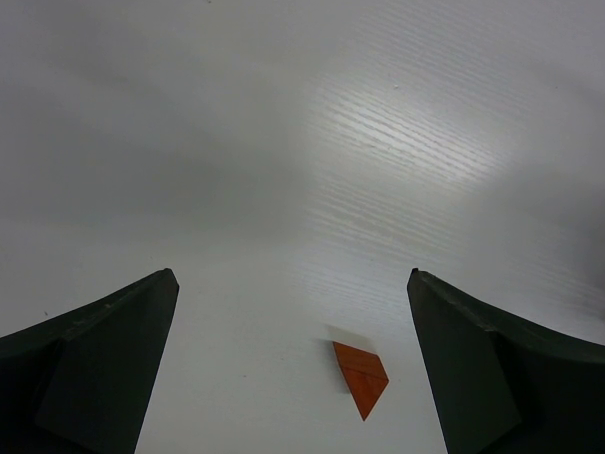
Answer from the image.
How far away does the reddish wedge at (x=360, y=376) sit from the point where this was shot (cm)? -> Approx. 28.1 centimetres
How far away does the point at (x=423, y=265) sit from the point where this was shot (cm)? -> Approx. 28.4 centimetres
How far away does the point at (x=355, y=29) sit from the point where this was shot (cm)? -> Approx. 22.6 centimetres
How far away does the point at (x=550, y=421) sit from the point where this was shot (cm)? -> Approx. 6.3 centimetres
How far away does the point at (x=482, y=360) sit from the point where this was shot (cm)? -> Approx. 8.6 centimetres
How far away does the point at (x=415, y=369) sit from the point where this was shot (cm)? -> Approx. 31.8 centimetres
